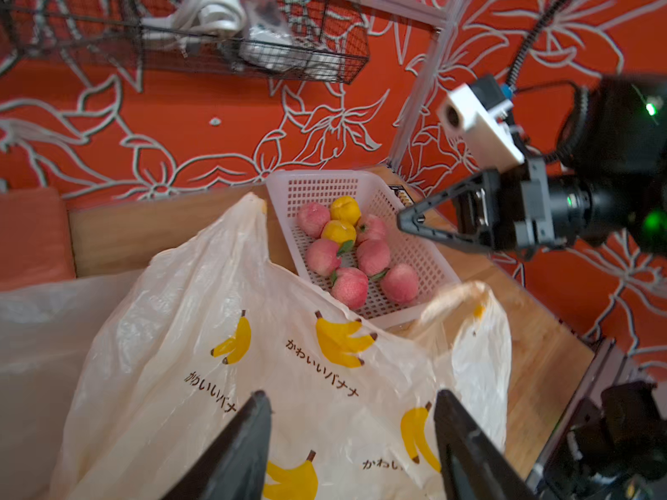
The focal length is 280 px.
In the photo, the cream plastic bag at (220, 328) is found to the left of the gripper.
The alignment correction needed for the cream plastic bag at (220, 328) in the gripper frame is 9.9 centimeters to the left and 6.3 centimeters down.
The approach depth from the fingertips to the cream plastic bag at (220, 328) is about 10.3 centimeters.
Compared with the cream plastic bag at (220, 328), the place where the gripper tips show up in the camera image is lower.
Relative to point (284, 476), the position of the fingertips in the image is higher.
